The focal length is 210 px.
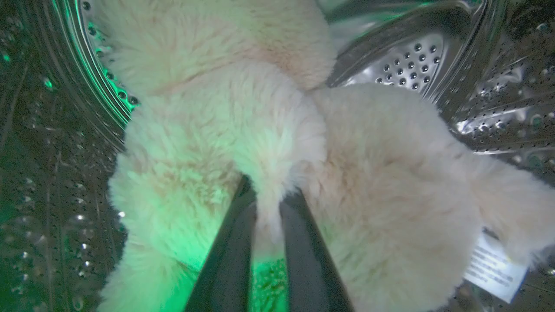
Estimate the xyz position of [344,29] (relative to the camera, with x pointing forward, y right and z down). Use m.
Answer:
(0.256, 0.088, -0.150)

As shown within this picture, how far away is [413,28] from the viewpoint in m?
0.262

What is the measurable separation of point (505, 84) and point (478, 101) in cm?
3.3

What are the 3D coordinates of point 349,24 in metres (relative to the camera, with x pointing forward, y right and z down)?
(0.253, 0.093, -0.155)

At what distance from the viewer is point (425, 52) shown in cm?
27.4

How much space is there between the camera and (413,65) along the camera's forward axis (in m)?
0.283

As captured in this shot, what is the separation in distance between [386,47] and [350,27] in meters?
0.060

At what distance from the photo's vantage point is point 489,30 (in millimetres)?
241

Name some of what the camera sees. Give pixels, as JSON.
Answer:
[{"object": "plush laundry", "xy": [226, 130]}]

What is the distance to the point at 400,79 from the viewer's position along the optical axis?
29.0 cm

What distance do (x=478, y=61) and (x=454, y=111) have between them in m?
0.067

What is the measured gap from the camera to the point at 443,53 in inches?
10.69

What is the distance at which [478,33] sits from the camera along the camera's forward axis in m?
0.252

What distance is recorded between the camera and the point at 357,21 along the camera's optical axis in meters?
0.251
